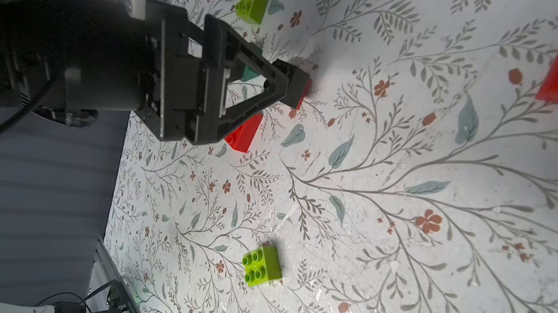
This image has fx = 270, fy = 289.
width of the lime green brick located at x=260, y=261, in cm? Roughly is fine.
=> 4cm
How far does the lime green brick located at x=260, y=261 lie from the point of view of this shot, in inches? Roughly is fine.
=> 11in
